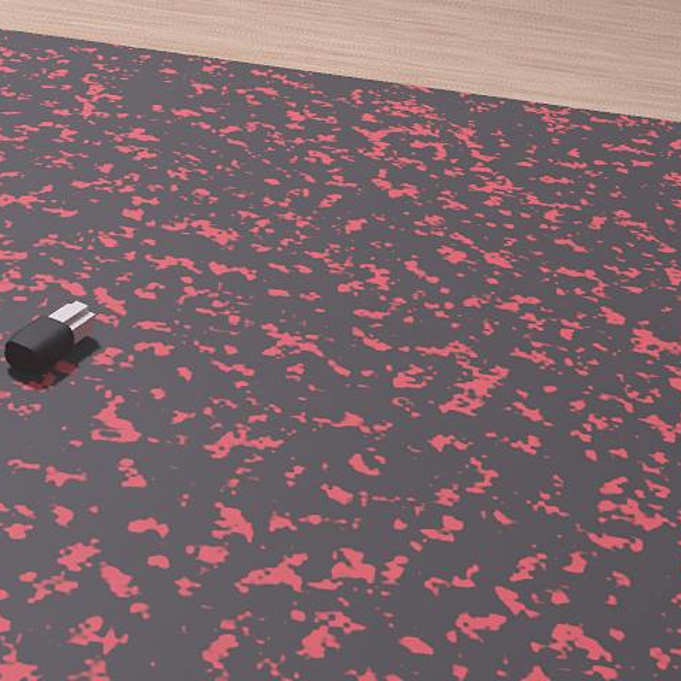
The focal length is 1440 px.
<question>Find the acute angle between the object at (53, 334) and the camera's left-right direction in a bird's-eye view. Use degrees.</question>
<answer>63</answer>
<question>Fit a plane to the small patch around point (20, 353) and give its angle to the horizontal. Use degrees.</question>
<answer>89</answer>
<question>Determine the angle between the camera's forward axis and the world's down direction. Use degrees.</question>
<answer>59</answer>
